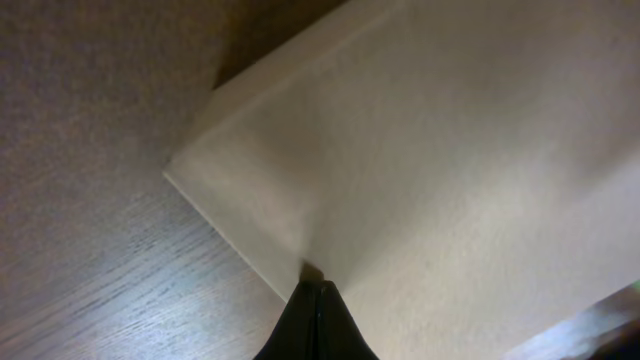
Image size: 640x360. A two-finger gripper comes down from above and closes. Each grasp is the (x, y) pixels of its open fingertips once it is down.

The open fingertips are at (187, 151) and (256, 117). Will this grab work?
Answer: No

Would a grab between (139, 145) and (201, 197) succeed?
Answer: No

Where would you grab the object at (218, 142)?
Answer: [[196, 102], [246, 164]]

